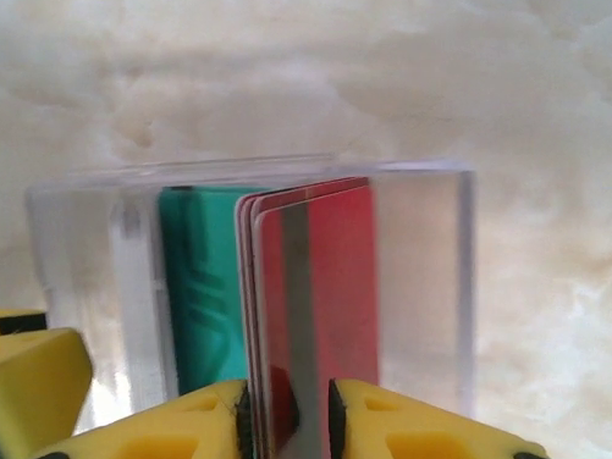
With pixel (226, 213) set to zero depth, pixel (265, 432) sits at -0.021m.
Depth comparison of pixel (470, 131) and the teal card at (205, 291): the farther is pixel (470, 131).
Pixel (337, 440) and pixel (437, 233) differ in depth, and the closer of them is pixel (337, 440).
